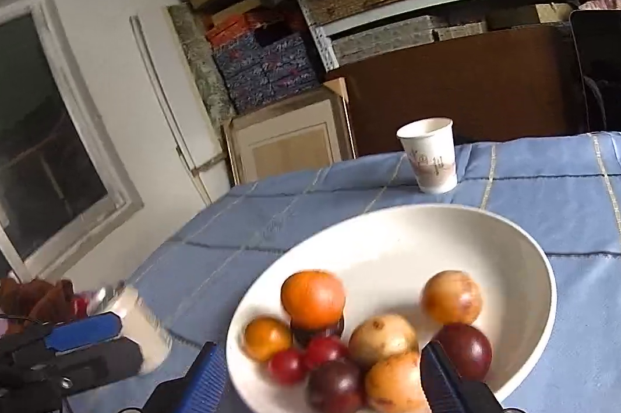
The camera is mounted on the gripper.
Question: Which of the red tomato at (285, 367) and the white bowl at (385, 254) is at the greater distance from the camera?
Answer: The white bowl

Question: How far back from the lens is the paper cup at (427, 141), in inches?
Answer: 15.8 in

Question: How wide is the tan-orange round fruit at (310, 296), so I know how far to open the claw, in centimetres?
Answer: 4.4 cm

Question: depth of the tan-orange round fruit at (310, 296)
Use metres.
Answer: 0.240 m

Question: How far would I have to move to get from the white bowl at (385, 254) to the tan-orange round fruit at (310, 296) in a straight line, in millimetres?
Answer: 135 mm

